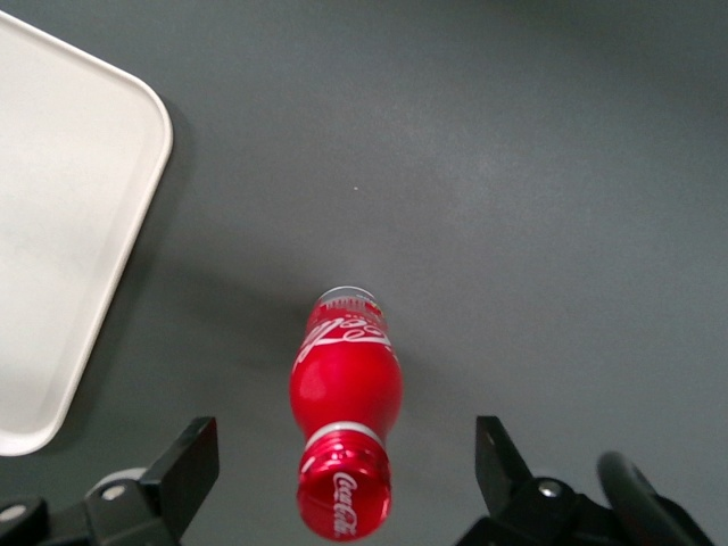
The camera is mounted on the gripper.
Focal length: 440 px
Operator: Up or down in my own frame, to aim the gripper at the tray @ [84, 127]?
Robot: Shift up.
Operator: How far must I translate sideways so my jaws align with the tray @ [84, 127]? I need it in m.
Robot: From here, 0.166m to the left.
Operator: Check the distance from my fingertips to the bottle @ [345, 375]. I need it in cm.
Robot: About 1.8cm from the bottle @ [345, 375].
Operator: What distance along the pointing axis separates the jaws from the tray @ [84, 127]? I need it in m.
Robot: That'd be 0.129m.
